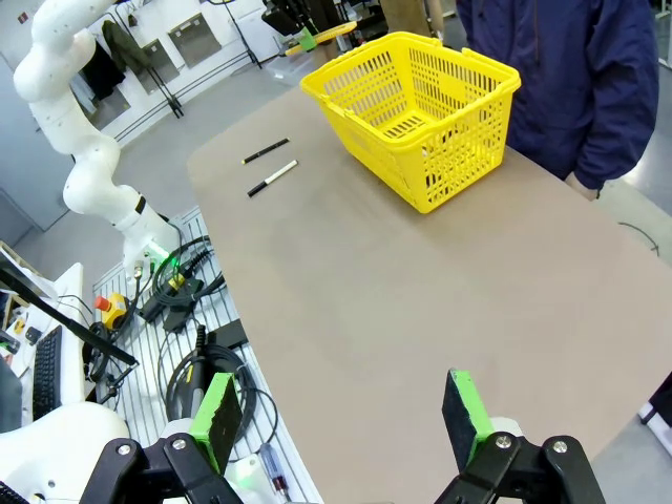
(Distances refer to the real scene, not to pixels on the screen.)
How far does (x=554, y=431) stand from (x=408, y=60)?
72.8 cm

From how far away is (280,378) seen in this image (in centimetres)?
54.9

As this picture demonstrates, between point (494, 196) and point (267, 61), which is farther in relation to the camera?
point (267, 61)

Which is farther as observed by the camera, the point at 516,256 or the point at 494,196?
the point at 494,196

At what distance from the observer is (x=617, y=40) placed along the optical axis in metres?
0.379

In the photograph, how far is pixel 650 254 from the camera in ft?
1.441

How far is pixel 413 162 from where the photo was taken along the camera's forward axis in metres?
0.506

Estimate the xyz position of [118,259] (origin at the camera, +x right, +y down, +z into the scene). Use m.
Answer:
(-1.627, -0.019, 2.539)

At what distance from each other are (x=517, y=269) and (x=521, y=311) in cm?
6.9

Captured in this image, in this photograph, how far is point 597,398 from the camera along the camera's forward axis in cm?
37.4

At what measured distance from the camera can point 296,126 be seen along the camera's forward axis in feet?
3.154

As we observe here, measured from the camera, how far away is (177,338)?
2.836ft

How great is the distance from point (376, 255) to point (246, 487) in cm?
46.9

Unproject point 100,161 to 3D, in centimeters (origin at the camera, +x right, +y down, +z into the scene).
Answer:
(-57.4, -24.7, 78.5)

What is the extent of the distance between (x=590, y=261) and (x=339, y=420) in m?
0.429

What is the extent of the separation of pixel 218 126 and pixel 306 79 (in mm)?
2821

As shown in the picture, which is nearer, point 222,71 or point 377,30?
point 377,30

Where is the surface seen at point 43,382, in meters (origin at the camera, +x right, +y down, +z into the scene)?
(-0.845, 0.348, 0.831)

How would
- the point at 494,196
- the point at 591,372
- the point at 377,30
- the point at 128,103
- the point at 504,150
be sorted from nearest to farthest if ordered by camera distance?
1. the point at 591,372
2. the point at 494,196
3. the point at 504,150
4. the point at 377,30
5. the point at 128,103

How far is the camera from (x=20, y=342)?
1008mm

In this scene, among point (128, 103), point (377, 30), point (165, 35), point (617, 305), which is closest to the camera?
point (617, 305)

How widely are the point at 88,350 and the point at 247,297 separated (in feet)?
2.165

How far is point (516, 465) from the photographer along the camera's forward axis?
0.085m
